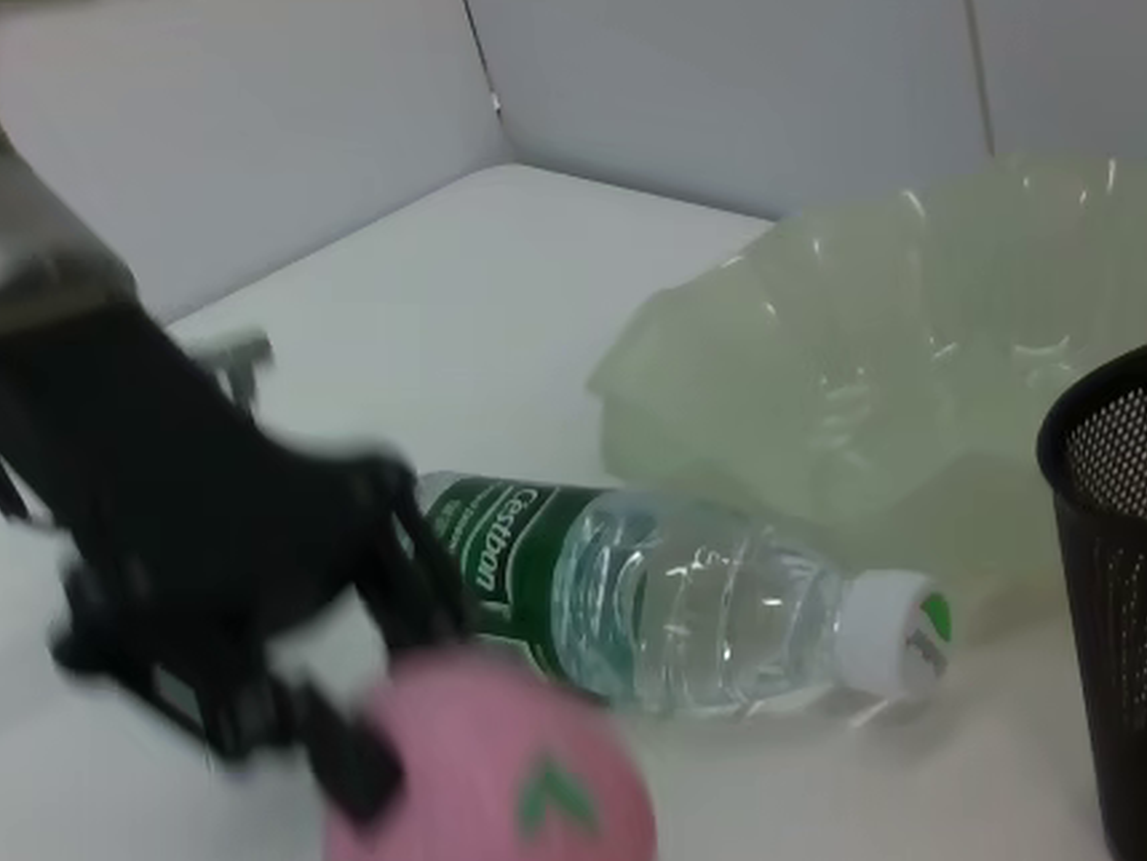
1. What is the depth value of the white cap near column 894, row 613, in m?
~0.403 meters
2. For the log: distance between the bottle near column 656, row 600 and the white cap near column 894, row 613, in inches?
~2.5 inches
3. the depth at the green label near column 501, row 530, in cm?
~47.0 centimeters
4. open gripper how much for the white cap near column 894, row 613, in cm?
~2.9 centimeters
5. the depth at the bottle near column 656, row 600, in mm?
~440 millimeters
